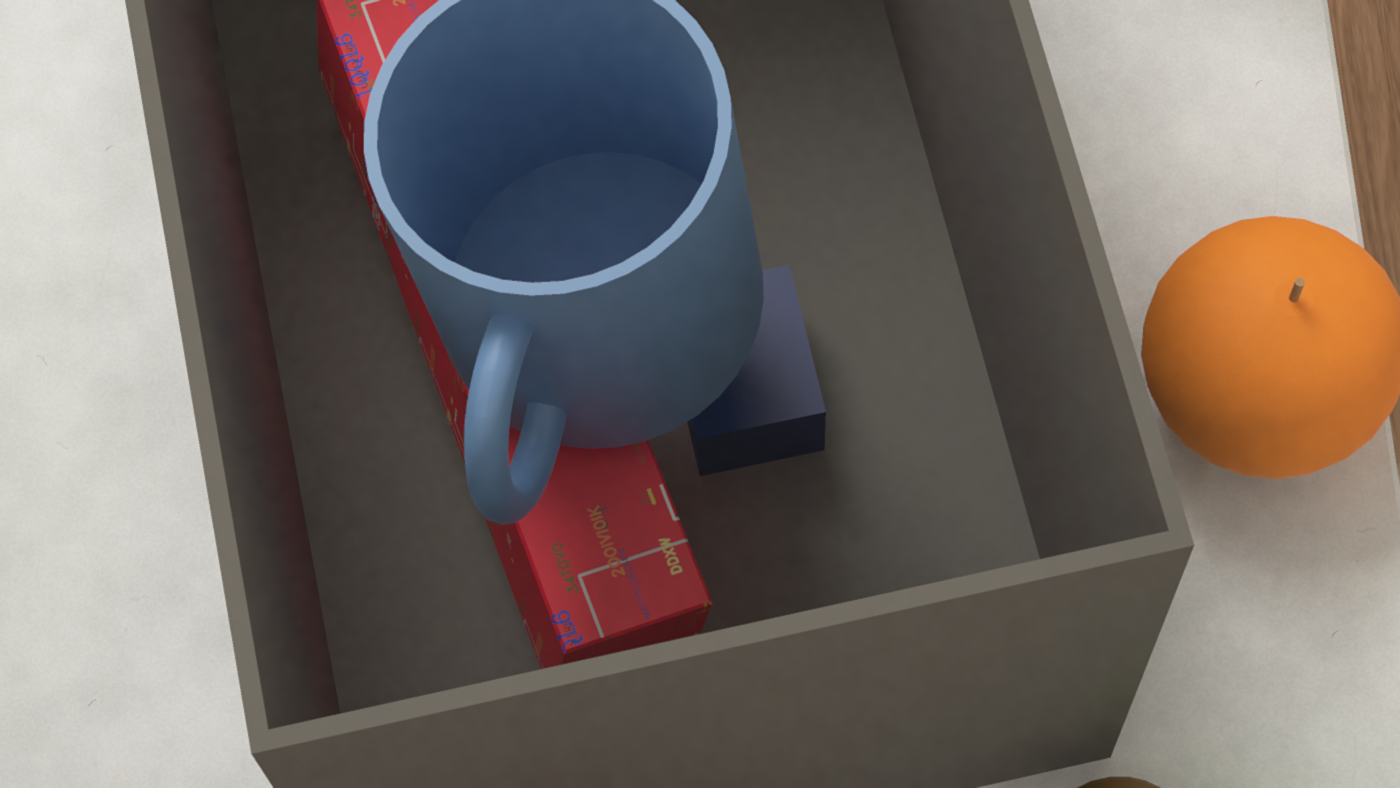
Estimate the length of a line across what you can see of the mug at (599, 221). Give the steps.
Real size ~ 7.9 cm
Edges: (414, 281), (744, 175)
Apparent size = sqrt((744 - 414)**2 + (281 - 175)**2) = 347 px
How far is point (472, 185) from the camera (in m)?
0.73
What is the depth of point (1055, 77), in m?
0.84
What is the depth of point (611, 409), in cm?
70.0
